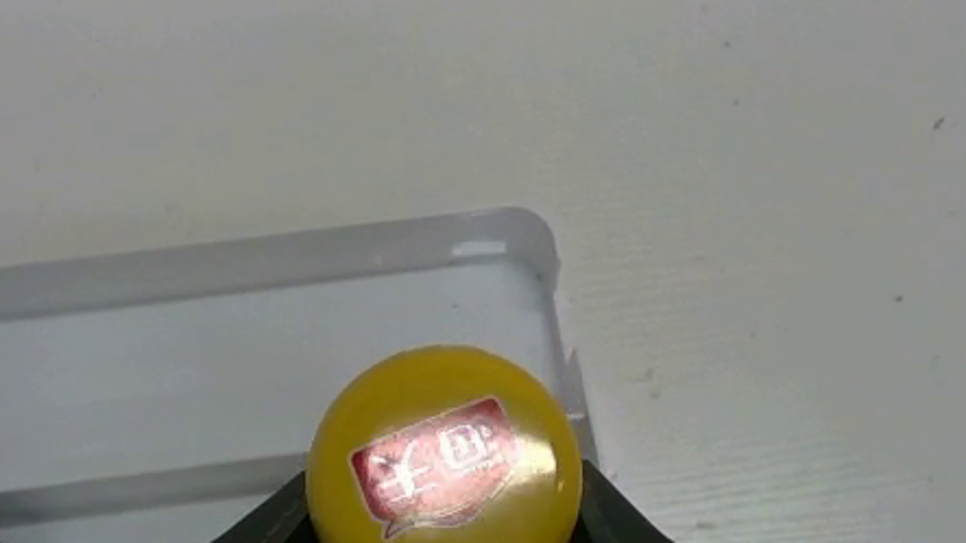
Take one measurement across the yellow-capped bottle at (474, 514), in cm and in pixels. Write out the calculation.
Real size ~ 3.5 cm
Edges: (310, 514), (576, 514)
Size in the image = 576 - 310 = 266 px
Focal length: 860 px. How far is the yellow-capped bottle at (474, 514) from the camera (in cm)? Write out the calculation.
Distance from the camera = focal length * real size / size in the image = 860 * 3.5 / 266 = 11.3 cm
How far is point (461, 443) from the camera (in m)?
0.115
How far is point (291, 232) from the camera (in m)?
0.302
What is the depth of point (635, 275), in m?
0.337
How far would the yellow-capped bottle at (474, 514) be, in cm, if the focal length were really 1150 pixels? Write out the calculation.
Distance from the camera = focal length * real size / size in the image = 1150 * 3.5 / 266 = 15.1 cm
